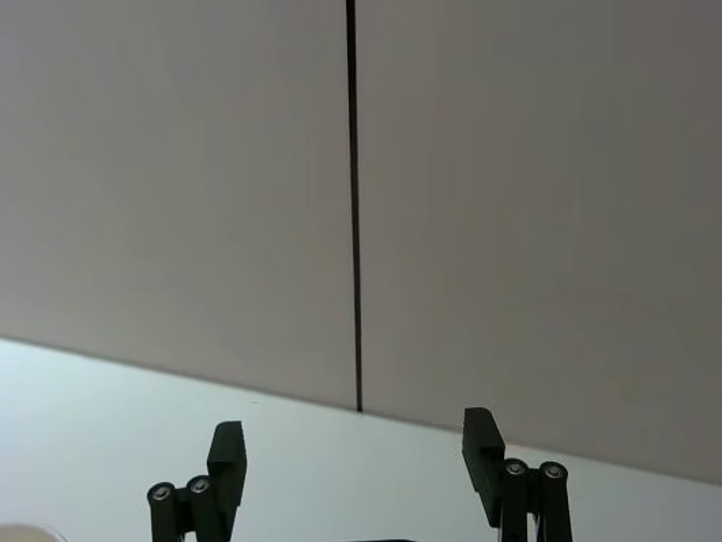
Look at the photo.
the spot at pixel (59, 462) camera distance ... 40.7 cm
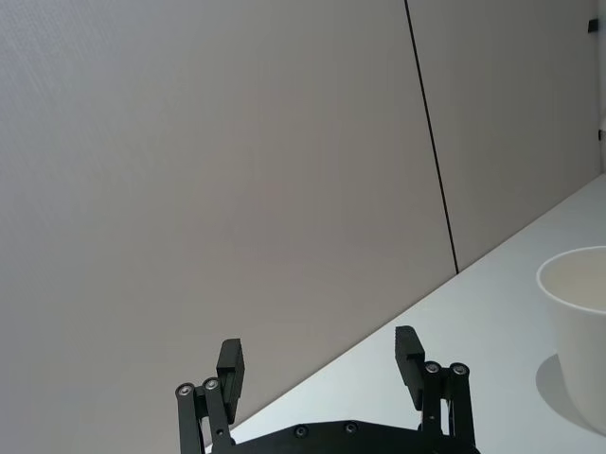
the spot at pixel (475, 287) camera distance ... 47.5 cm
